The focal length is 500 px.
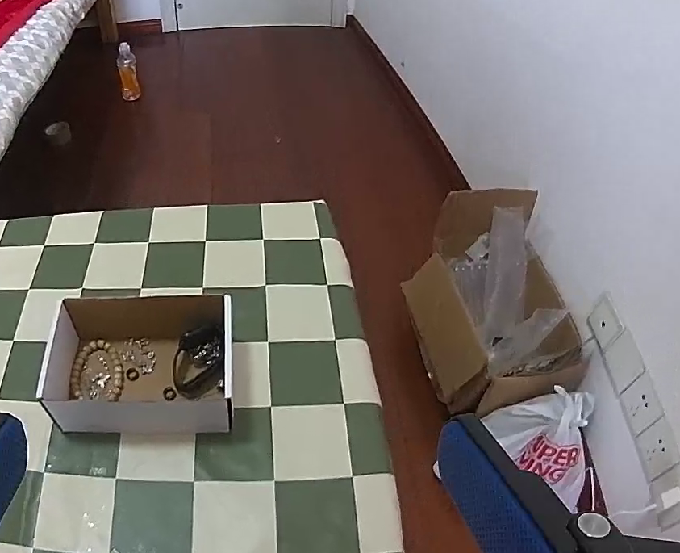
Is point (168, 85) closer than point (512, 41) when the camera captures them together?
No

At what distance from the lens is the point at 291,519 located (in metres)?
0.419

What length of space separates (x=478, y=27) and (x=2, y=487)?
143.9 cm

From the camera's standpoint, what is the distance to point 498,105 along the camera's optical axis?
1209mm

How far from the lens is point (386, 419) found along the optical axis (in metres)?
0.993

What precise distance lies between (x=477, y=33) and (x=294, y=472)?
4.094 feet

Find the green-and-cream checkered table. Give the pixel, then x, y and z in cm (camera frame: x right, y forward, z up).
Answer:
(235, 518), at (-8.6, 41.0, -22.2)

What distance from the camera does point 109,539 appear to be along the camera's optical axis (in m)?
0.371

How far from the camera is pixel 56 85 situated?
1.736 m

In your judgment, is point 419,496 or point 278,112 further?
point 278,112

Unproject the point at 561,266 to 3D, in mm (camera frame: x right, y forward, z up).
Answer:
(493, 1024, 22)

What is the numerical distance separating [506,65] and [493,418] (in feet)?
2.735

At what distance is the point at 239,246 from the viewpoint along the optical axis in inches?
25.06

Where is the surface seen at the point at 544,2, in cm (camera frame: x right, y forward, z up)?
(48.9, 92.5, 59.3)

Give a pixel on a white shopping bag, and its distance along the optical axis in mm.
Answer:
(546, 446), 742 mm

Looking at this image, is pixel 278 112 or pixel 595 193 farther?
pixel 278 112

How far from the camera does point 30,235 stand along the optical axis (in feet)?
1.960

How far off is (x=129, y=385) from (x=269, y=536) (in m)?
0.215

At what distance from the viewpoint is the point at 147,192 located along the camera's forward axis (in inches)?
53.08

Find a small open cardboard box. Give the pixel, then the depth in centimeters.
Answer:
(139, 417), 42.0 centimeters

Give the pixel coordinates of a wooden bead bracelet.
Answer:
(88, 369)
